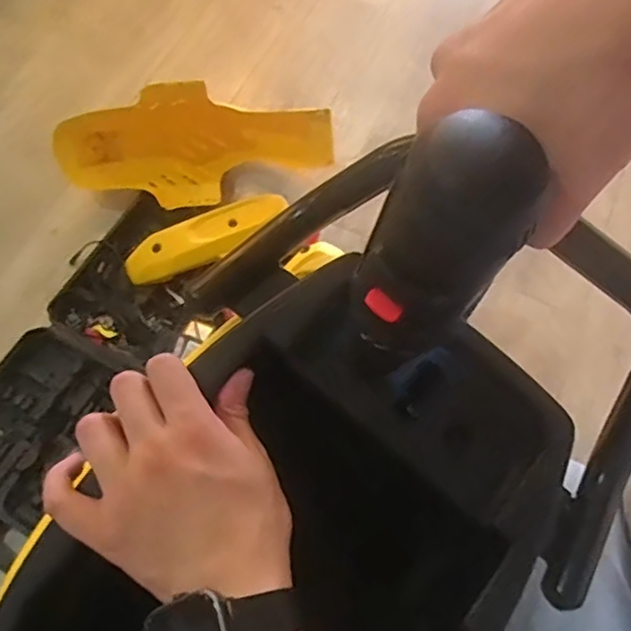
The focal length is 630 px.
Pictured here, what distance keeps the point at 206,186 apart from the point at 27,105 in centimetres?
48.2

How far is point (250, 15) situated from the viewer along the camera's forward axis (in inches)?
56.63

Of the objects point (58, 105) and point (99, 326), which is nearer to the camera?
point (99, 326)

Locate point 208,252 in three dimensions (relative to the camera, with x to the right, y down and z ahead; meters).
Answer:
(-0.182, -0.107, 1.067)

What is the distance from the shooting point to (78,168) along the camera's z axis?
3.736ft

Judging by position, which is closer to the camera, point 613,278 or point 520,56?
point 520,56

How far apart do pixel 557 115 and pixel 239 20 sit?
1.388 meters

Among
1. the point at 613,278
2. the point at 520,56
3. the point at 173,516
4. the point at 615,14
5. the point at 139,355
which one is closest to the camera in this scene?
the point at 615,14

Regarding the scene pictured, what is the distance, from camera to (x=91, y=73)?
1.352 meters

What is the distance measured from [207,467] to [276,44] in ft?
4.218

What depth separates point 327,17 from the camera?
4.683 feet

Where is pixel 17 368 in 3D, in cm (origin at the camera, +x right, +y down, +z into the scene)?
(-49.2, 8.8, 103.3)

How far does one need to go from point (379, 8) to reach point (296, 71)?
0.831 feet

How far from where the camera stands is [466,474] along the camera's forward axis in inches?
14.62

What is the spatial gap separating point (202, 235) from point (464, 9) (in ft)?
2.847

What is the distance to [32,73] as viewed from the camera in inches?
52.71

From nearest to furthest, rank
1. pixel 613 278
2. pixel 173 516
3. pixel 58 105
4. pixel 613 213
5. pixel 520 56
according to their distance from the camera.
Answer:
pixel 520 56
pixel 173 516
pixel 613 278
pixel 613 213
pixel 58 105

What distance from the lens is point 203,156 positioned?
126.0 cm

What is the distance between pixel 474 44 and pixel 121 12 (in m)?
1.403

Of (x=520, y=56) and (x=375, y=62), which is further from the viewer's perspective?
(x=375, y=62)

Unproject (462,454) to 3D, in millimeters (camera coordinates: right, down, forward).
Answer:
(88, 83, 374)

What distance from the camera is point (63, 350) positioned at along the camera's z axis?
1036 millimetres

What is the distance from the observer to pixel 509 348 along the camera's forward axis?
3.546 feet
